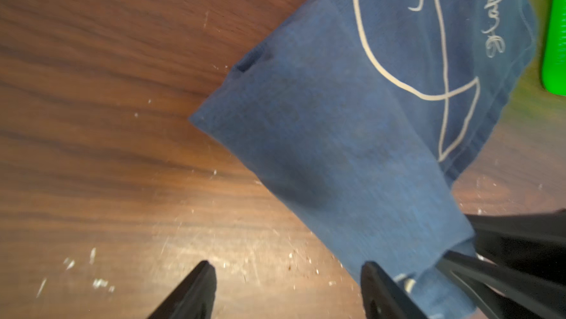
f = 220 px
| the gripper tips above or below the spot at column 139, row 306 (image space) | Above. |
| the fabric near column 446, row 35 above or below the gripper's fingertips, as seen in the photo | Above. |
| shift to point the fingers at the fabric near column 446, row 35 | Right by 159 mm, then up by 73 mm. |
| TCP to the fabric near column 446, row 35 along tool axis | 167 mm. |
